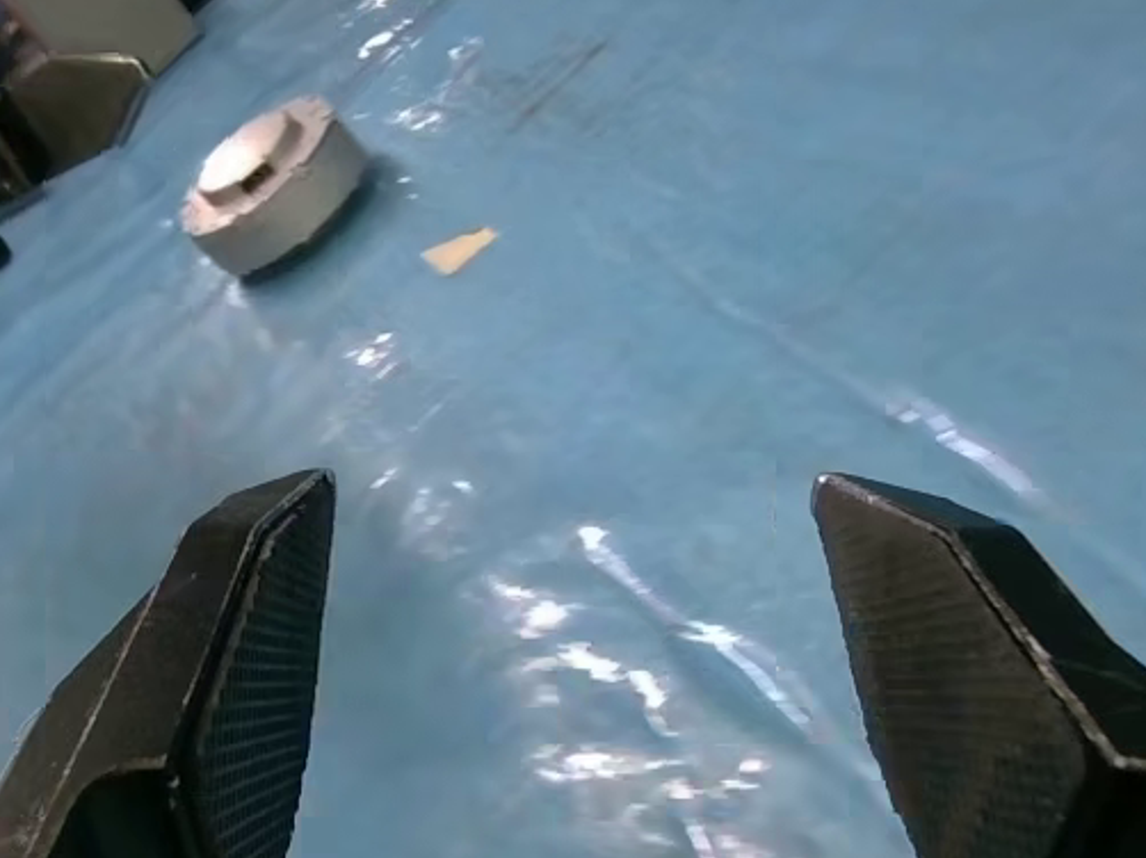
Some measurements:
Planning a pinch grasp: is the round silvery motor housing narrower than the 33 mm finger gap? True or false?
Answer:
false
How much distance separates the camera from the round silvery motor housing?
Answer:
Roughly 371 mm.
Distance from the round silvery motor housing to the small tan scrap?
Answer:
Somewhere around 91 mm.
